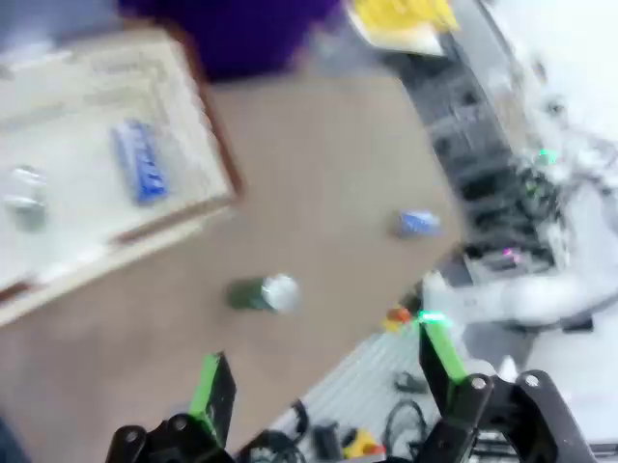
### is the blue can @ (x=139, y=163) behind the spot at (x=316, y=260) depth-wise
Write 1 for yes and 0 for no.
0

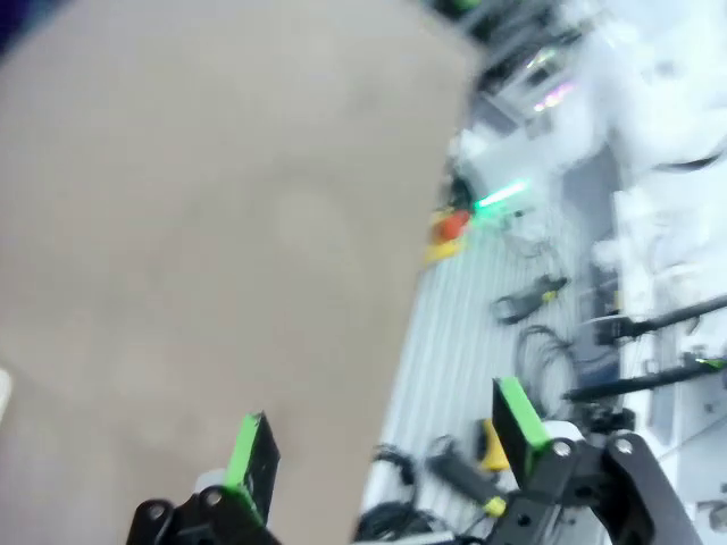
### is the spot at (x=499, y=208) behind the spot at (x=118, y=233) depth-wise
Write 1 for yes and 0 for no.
1

